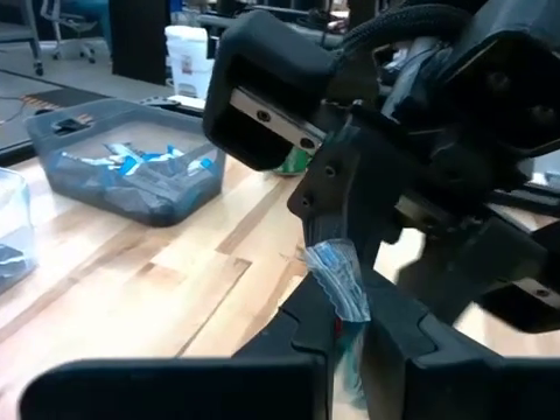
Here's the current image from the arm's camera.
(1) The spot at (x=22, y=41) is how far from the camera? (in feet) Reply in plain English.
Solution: The spot at (x=22, y=41) sits 12.9 feet from the camera.
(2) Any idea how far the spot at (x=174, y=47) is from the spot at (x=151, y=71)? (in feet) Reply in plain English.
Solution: Measured point to point, the spot at (x=174, y=47) and the spot at (x=151, y=71) are 2.0 feet apart.
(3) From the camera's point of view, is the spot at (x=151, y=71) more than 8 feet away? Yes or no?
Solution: Yes.
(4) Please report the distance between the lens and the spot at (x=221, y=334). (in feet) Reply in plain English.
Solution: The spot at (x=221, y=334) appears at a camera distance of 1.0 feet.
